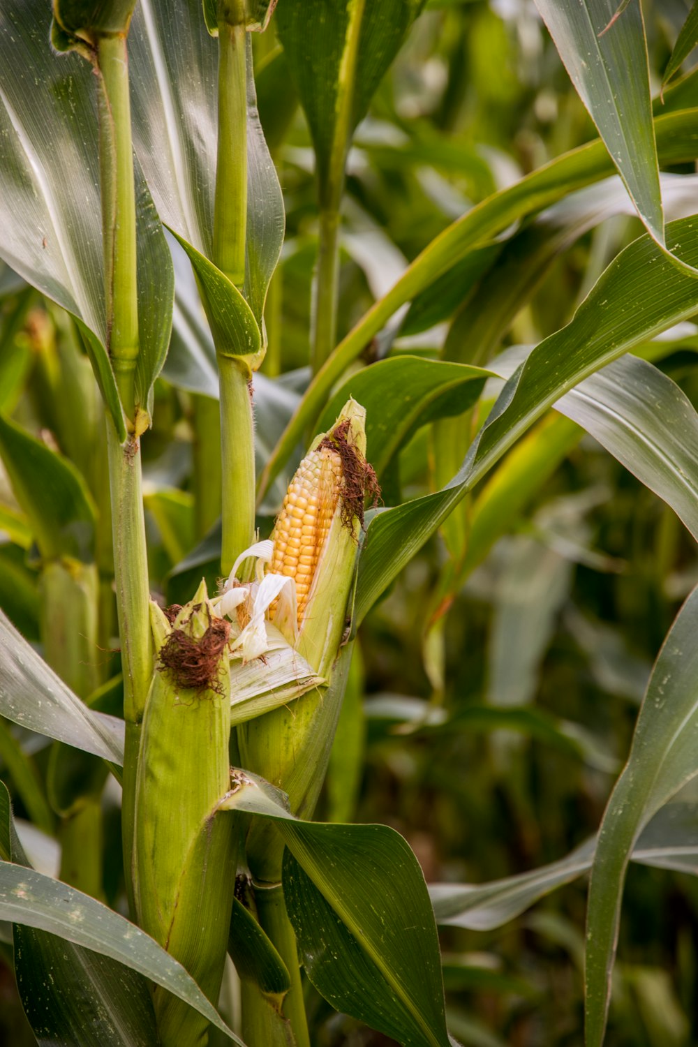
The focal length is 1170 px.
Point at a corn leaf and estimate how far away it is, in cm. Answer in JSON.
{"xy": [405, 400], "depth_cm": 79.0}
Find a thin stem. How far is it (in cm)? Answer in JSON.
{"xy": [234, 272], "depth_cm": 64.9}
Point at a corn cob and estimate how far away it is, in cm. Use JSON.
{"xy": [322, 618], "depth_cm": 64.8}
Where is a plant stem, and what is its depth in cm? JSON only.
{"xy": [123, 368], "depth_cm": 62.6}
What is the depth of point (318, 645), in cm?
64.6
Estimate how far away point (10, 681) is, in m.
0.664
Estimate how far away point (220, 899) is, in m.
0.633
